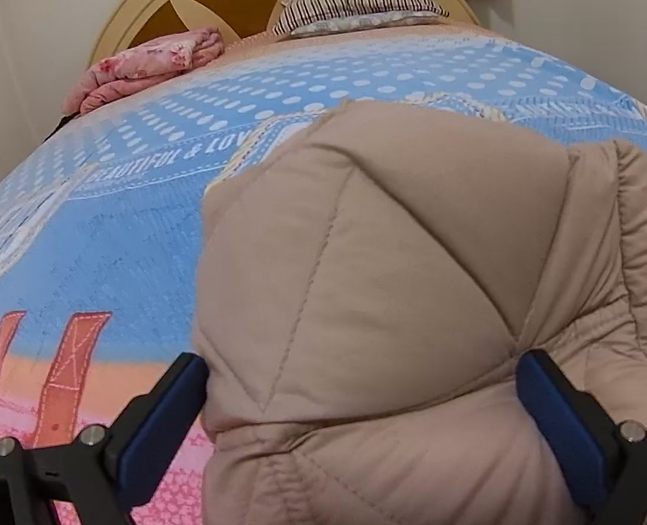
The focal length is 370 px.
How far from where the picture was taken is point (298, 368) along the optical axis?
99mm

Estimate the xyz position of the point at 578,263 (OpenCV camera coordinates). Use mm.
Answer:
(90, 1, 107)

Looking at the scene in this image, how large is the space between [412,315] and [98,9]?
204.9 cm

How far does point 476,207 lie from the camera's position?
0.10 m

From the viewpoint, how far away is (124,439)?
0.222 ft

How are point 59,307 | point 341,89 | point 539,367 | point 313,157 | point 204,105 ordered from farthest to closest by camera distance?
1. point 204,105
2. point 341,89
3. point 59,307
4. point 313,157
5. point 539,367

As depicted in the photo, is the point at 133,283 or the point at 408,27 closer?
the point at 133,283

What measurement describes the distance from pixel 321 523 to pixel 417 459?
0.03 metres

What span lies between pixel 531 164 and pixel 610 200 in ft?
0.14

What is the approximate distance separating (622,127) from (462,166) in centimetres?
45.0

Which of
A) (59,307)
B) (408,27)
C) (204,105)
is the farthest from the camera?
(408,27)

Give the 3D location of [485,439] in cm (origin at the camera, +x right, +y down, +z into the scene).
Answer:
(4.5, 5.1, 8.8)

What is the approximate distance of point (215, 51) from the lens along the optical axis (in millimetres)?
1151

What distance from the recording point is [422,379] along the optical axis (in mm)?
99

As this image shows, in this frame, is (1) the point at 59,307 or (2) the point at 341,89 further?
(2) the point at 341,89

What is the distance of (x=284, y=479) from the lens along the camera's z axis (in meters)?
0.09

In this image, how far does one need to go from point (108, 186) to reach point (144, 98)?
573mm

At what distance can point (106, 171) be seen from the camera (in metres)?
0.50

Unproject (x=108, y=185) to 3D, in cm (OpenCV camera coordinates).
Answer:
(-30.8, -10.5, 45.1)

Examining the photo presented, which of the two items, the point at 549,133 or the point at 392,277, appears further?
the point at 549,133

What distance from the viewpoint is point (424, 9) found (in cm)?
103.0

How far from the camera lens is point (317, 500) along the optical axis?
0.08m

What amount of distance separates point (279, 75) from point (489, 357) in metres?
0.75
